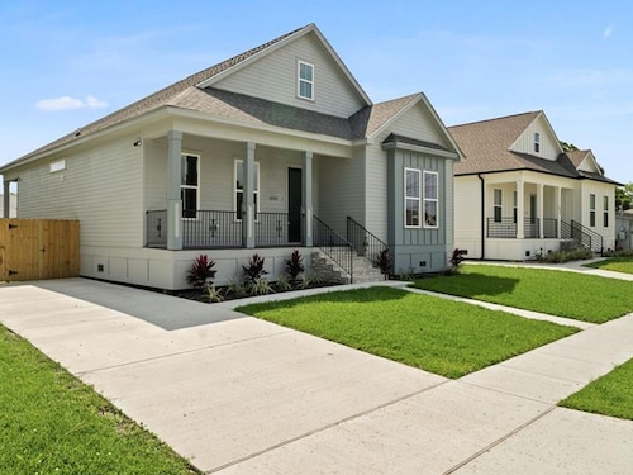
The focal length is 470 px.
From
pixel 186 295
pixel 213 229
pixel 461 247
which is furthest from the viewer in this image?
pixel 461 247

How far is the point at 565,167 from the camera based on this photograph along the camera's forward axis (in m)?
27.8

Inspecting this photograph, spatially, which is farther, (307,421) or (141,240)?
(141,240)

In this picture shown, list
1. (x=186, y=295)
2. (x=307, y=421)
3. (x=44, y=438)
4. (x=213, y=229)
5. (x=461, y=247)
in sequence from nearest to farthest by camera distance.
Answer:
(x=44, y=438), (x=307, y=421), (x=186, y=295), (x=213, y=229), (x=461, y=247)

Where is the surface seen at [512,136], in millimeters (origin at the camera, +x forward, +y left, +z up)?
(25282, -10543, 5471)

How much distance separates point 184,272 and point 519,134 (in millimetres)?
20793

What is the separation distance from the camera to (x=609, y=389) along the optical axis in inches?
212

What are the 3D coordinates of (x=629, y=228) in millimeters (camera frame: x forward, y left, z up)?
(40686, -26989, 783)

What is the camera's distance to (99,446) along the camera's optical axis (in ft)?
11.7

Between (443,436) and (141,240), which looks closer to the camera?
(443,436)

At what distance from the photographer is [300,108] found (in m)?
15.7

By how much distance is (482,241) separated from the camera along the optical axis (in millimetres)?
23661

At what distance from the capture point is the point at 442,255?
17327 millimetres

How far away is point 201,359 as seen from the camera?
6.14 m

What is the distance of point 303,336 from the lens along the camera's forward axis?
7420 millimetres

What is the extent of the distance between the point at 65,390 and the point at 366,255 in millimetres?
11084

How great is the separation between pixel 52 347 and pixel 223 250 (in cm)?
581

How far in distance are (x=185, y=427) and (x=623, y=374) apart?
5.36m

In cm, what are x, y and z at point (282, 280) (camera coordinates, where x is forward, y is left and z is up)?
(1239, 88, -113)

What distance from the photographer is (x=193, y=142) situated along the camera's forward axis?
13443mm

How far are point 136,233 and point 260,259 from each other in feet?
11.2

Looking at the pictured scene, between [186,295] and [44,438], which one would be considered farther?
[186,295]

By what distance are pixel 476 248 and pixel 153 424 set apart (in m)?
21.9
